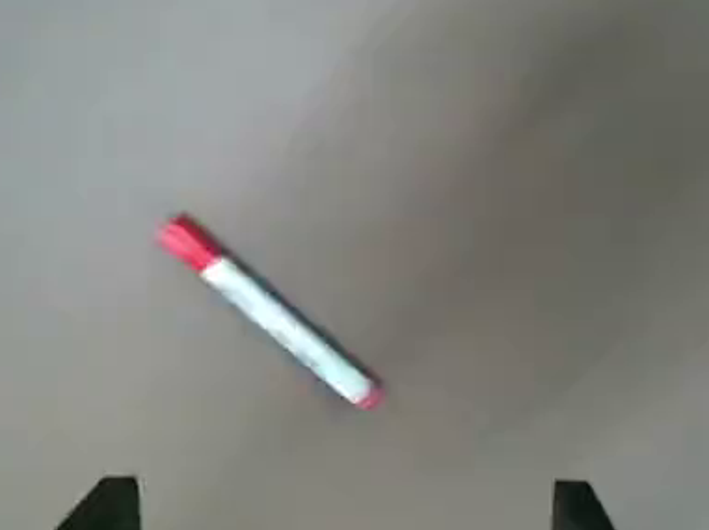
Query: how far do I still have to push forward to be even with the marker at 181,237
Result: About 21.2 centimetres
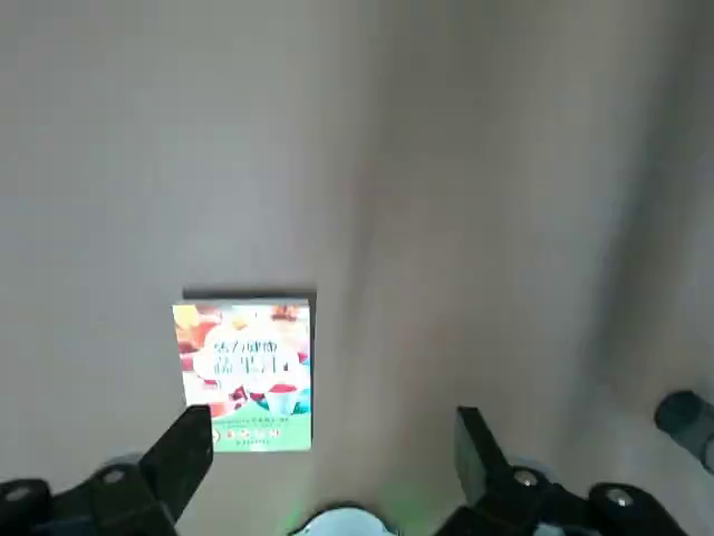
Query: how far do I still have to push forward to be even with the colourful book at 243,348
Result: About 40.7 centimetres
